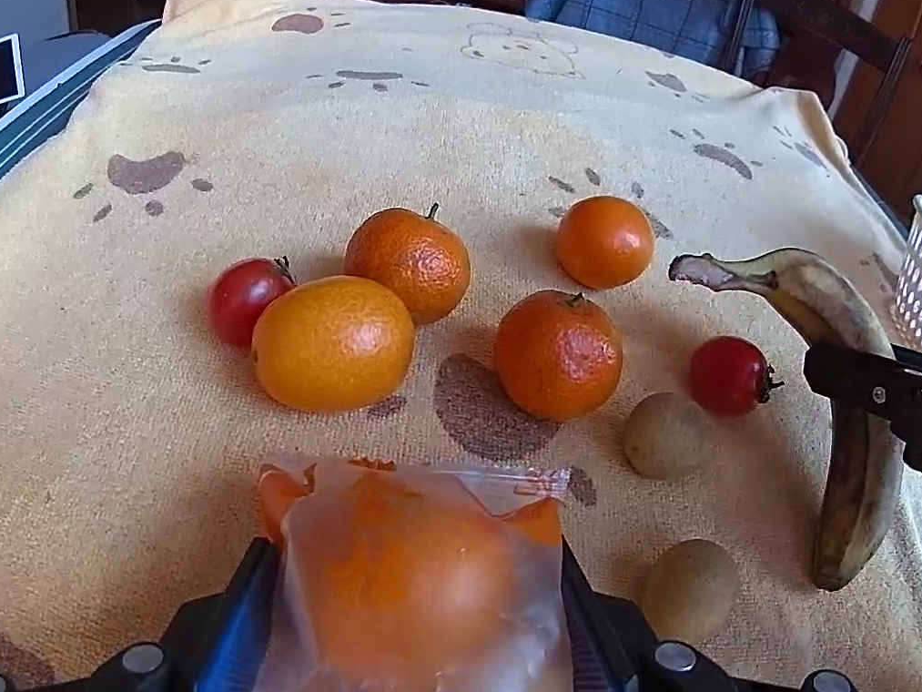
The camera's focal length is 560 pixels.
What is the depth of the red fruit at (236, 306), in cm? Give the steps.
True span: about 2.8 cm
Endpoints: (216, 334), (271, 260)
Span in the image = sqrt((271 - 216)^2 + (334 - 260)^2) = 92 px
Distance from the camera = focal length * true span / span in the image = 560 * 2.8 / 92 = 17.0 cm
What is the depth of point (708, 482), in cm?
16.3
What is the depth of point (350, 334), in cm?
14.3
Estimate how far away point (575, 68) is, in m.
0.383
